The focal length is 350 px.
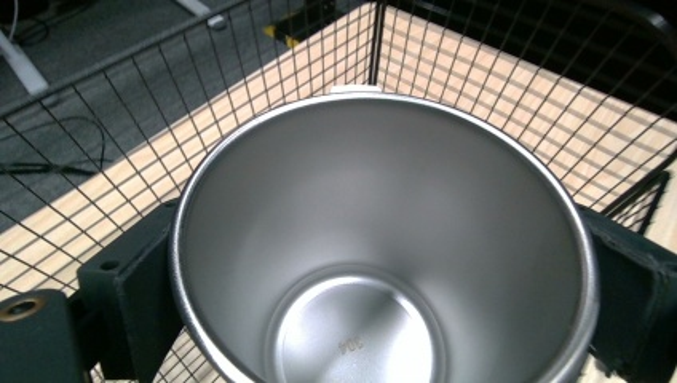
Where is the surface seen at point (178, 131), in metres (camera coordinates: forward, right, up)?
(0.347, -0.161, 0.060)

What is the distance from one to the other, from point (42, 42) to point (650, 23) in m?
2.104

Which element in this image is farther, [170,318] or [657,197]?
[657,197]

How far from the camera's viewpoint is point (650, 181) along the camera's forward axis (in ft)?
0.637

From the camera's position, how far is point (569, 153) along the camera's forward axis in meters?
0.334

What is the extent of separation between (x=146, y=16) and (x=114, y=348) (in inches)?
80.42

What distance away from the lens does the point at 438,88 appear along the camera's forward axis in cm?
38.8

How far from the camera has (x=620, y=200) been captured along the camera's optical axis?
0.212 metres

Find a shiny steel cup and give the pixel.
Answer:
(384, 256)

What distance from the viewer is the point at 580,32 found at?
1.775ft

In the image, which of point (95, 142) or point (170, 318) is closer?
point (170, 318)

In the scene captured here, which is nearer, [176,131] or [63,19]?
[176,131]

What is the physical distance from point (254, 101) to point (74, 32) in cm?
178.5

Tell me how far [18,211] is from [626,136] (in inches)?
57.90

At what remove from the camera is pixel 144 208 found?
0.292 meters

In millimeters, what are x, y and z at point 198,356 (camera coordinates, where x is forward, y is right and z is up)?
(222, -90, -106)

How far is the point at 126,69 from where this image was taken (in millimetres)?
1446

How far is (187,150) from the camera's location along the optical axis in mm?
332
